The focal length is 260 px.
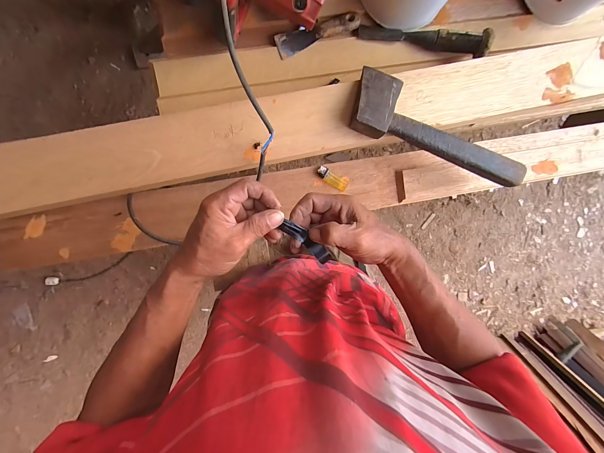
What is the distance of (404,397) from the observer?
0.642 feet

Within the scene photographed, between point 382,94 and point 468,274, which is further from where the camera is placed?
point 468,274

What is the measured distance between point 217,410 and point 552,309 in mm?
2146

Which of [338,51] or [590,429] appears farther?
[590,429]

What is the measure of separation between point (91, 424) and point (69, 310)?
1298mm

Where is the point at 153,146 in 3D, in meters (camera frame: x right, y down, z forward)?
(-0.240, -0.129, 0.413)

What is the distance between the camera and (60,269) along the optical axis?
1.144 m

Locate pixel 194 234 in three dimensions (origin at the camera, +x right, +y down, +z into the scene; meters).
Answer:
(-0.117, 0.008, 0.279)

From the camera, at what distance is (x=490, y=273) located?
4.786 ft

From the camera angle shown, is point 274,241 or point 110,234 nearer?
point 274,241

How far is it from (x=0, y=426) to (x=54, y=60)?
172.9 cm

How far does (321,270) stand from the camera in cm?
43.3

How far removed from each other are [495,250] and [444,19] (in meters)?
1.370

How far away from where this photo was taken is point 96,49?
1.117 m

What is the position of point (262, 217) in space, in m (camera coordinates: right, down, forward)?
(-0.045, -0.010, 0.294)

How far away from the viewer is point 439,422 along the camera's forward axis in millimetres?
186

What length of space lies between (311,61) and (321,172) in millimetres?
210

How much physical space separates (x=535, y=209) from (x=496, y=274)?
1.414 ft

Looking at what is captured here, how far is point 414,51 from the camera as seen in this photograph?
49.1cm

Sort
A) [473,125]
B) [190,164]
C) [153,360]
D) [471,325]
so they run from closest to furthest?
[153,360]
[471,325]
[190,164]
[473,125]

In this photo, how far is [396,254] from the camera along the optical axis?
318mm

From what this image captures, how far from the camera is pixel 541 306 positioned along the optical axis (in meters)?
1.556

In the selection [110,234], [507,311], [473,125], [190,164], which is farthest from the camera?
[507,311]
